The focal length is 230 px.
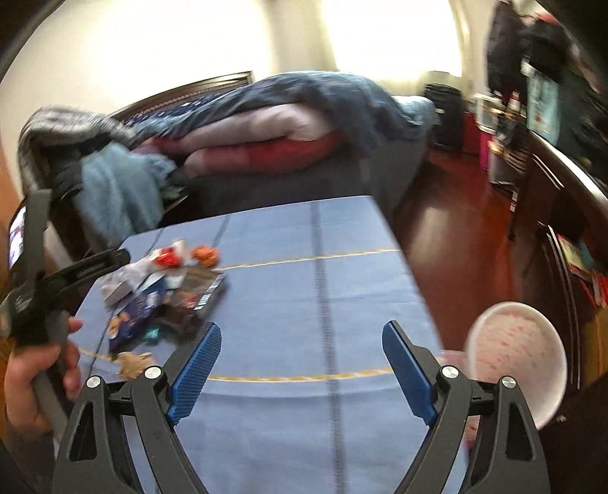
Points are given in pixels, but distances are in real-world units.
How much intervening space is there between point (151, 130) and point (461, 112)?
2655 mm

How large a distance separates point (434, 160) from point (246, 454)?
7.776 feet

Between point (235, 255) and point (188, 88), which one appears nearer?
point (235, 255)

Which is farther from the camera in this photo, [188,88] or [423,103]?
[188,88]

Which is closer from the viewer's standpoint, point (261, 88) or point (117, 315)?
point (117, 315)

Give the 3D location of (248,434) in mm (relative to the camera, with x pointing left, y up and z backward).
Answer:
(43, -145, -152)

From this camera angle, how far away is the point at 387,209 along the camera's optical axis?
33.08 inches

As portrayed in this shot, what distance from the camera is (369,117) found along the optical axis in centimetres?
40.9

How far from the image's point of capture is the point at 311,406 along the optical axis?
0.546ft

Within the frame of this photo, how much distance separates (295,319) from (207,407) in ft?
0.419

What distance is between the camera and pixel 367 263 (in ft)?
0.918

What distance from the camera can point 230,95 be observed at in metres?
0.519

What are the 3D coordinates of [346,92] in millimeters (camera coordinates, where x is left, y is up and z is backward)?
(-91, 333, -365)

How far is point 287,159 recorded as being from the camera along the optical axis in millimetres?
472

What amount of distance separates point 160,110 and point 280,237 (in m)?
2.237

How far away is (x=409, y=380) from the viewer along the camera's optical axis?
78 mm

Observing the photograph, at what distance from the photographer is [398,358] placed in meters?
0.090

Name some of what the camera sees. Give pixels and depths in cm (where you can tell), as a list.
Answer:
- pale pink bin (515, 350)
- dark packet (201, 293): 25.3 cm
